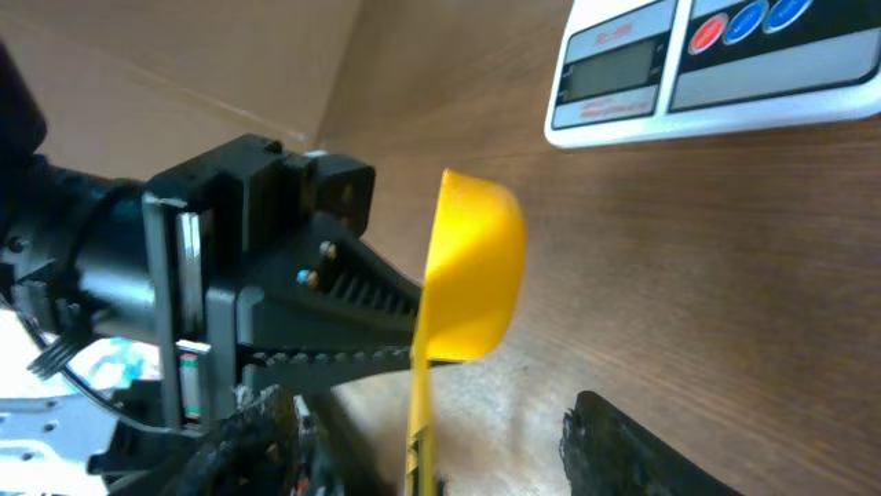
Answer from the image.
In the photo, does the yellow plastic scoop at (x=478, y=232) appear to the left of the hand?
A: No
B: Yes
A
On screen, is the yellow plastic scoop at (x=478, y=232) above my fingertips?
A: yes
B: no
A
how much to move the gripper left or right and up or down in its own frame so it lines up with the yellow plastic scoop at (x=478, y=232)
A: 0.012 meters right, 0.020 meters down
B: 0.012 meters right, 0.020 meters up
B
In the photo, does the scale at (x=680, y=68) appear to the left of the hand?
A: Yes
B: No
B
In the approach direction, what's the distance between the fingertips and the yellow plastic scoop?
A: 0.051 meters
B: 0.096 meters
A
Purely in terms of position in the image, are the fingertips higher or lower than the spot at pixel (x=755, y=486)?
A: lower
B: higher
B
